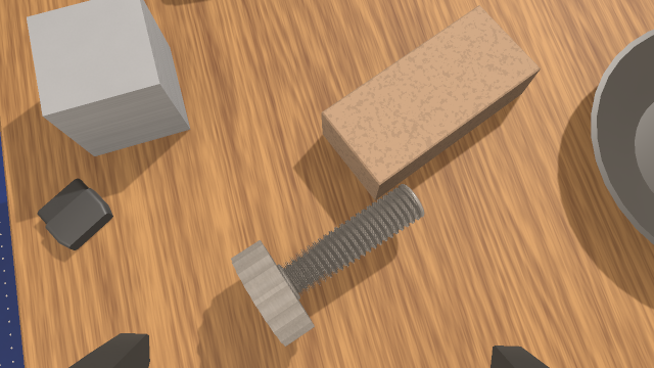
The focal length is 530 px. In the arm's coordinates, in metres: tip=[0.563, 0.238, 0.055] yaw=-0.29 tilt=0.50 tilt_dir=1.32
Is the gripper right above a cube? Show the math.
Cube: at (106, 75)
Going straight down, the gripper lands at: (326, 349)
Gap right in the image ≈ -0.106 m
Gap up in the image ≈ 0.120 m
Image right, in the arm's axes = (cos(yaw), sin(yaw)) = (cos(-0.29), sin(-0.29)) = (0.958, -0.286)
Image up, in the arm's axes = (-sin(yaw), cos(yaw)) = (0.286, 0.958)
Move = gap right · image right + gap up · image up = -0.106 · (0.958, -0.286) + 0.120 · (0.286, 0.958) = (-0.067, 0.145) m
Goal = tip + move = (0.563, 0.238) + (-0.067, 0.145) = (0.496, 0.383) m
Distance to move = √((-0.067)² + 0.145²) = 0.160 m
Lined up (within 0.02 m)? 0.160 ≥ 0.02, so no
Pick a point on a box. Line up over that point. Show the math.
Box: at (427, 100)
Going straight down, the gripper lands at: (326, 349)
Gap right in the image ≈ 0.048 m
Gap up in the image ≈ 0.122 m
Image right, in the arm's axes = (cos(yaw), sin(yaw)) = (cos(-0.29), sin(-0.29)) = (0.958, -0.286)
Image up, in the arm's axes = (-sin(yaw), cos(yaw)) = (0.286, 0.958)
Move = gap right · image right + gap up · image up = 0.048 · (0.958, -0.286) + 0.122 · (0.286, 0.958) = (0.081, 0.103) m
Goal = tip + move = (0.563, 0.238) + (0.081, 0.103) = (0.644, 0.341) m
Distance to move = √(0.081² + 0.103²) = 0.131 m
Lined up already (within 0.02 m)? 0.131 ≥ 0.02, so no
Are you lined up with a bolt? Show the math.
Bolt: at (320, 261)
Going straight down, the gripper lands at: (326, 349)
Gap right in the image ≈ -0.003 m
Gap up in the image ≈ 0.040 m
Image right, in the arm's axes = (cos(yaw), sin(yaw)) = (cos(-0.29), sin(-0.29)) = (0.958, -0.286)
Image up, in the arm's axes = (-sin(yaw), cos(yaw)) = (0.286, 0.958)
Move = gap right · image right + gap up · image up = -0.003 · (0.958, -0.286) + 0.040 · (0.286, 0.958) = (0.009, 0.039) m
Goal = tip + move = (0.563, 0.238) + (0.009, 0.039) = (0.572, 0.277) m
Distance to move = √(0.009² + 0.039²) = 0.040 m
Lined up (within 0.02 m)? 0.040 ≥ 0.02, so no
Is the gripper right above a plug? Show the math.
Plug: at (75, 215)
Going straight down, the gripper lands at: (326, 349)
Gap right in the image ≈ -0.132 m
Gap up in the image ≈ 0.063 m
Image right, in the arm's axes = (cos(yaw), sin(yaw)) = (cos(-0.29), sin(-0.29)) = (0.958, -0.286)
Image up, in the arm's axes = (-sin(yaw), cos(yaw)) = (0.286, 0.958)
Move = gap right · image right + gap up · image up = -0.132 · (0.958, -0.286) + 0.063 · (0.286, 0.958) = (-0.108, 0.098) m
Goal = tip + move = (0.563, 0.238) + (-0.108, 0.098) = (0.455, 0.336) m
Distance to move = √((-0.108)² + 0.098²) = 0.146 m
Lined up (within 0.02 m)? 0.146 ≥ 0.02, so no
